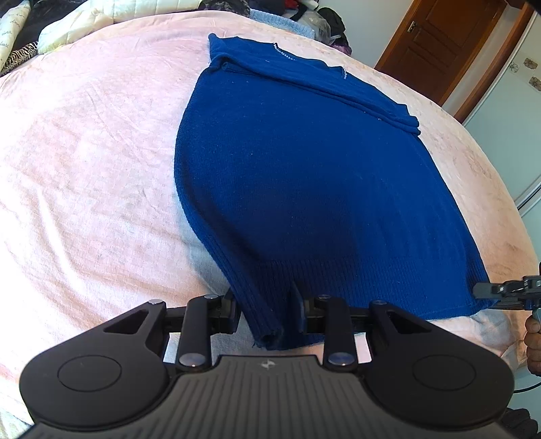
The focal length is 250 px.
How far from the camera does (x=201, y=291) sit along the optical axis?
15.5 cm

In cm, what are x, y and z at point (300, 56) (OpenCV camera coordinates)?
(6.7, -34.5, 43.3)

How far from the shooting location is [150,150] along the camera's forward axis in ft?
0.655

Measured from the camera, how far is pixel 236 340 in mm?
140

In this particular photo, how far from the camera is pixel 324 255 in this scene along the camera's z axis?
0.594 ft

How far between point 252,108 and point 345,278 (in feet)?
0.666

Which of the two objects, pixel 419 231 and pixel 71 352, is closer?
pixel 71 352

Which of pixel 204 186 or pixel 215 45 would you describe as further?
pixel 215 45

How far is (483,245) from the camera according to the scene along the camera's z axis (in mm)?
287

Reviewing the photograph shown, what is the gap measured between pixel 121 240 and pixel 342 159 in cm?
22.7

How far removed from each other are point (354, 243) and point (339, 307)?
11.5 cm

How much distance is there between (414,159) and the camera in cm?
33.6

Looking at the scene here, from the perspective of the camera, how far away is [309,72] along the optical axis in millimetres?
376

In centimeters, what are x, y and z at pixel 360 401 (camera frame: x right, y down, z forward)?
(2.0, 3.8, 4.2)

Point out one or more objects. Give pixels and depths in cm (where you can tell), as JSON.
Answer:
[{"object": "zebra-striped cloth", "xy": [20, 56]}, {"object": "brown panelled wooden door", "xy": [440, 44], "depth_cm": 157.7}]

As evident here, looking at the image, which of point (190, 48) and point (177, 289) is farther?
point (190, 48)

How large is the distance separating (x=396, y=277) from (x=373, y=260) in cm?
2.9

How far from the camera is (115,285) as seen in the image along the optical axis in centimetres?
13.7
